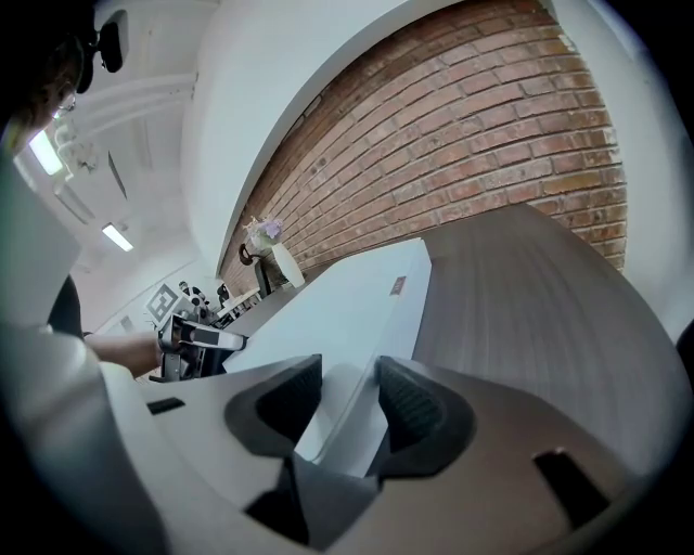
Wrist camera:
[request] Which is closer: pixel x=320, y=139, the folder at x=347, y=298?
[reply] the folder at x=347, y=298
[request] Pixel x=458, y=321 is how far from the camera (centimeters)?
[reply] 17.6 centimeters
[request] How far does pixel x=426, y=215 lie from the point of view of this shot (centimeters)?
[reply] 54.1 centimeters
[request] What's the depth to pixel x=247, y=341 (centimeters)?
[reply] 20.5 centimeters
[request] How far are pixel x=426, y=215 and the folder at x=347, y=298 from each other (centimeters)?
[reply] 52.9 centimeters
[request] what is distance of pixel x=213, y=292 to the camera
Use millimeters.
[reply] 3237 millimeters
